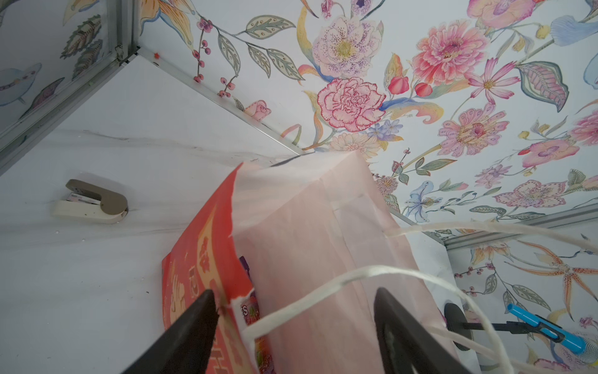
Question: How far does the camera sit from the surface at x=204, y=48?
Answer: 16.3 in.

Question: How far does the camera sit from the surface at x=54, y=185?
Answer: 10.0 in.

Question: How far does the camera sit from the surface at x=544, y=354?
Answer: 23.7 in.

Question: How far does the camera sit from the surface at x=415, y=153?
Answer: 22.6 in.

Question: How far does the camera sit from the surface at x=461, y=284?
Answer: 32.2 in.

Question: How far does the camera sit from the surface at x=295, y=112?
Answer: 19.8 in.

